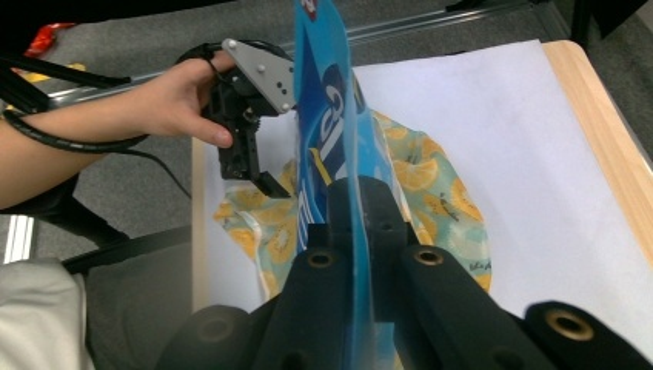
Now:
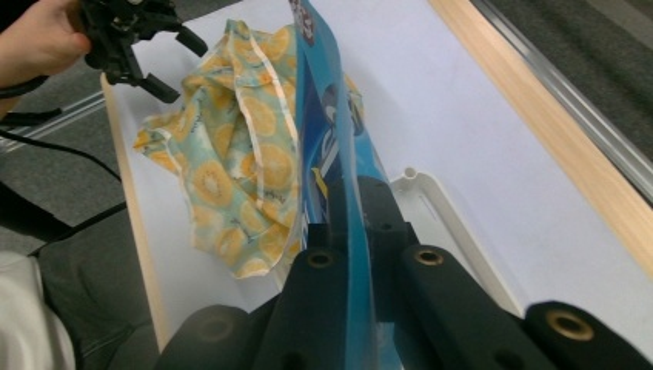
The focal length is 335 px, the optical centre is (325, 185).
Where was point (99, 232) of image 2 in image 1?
[151, 272]
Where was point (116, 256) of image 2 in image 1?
[163, 308]
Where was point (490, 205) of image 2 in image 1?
out of view
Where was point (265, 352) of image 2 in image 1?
on the gripper
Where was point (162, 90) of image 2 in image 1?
[271, 189]
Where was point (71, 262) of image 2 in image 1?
[118, 303]
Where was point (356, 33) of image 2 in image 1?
[489, 145]
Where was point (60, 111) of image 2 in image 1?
[131, 80]
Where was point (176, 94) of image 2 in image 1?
[284, 194]
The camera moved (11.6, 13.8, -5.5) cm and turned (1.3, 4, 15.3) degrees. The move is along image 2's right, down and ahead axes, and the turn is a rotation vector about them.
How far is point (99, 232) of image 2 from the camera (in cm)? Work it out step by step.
In image 1: (151, 272)
Lens distortion: small
With the camera's turn undone = (151, 272) rotated by (-1.3, -4, -15.3) degrees = (151, 332)
Shift in y = 332 - 232 = 100 px
Pixels from centre = 332 - 185 = 147 px
Depth = (focal length × move down - pixels from centre × move ahead) / shift = (335 × 13.8 - 147 × (-5.5)) / 100 = (4623 - (-808.5)) / 100 = 5431.5 / 100 = 54.3 cm
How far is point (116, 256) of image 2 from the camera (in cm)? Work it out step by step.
In image 1: (163, 308)
Lens distortion: small
With the camera's turn undone = (163, 308) rotated by (-1.3, -4, -15.3) degrees = (173, 364)
Shift in y = 364 - 256 = 108 px
Pixels from centre = 364 - 185 = 179 px
Depth = (focal length × move down - pixels from centre × move ahead) / shift = (335 × 13.8 - 179 × (-5.5)) / 108 = (4623 - (-984.5)) / 108 = 5607.5 / 108 = 51.9 cm
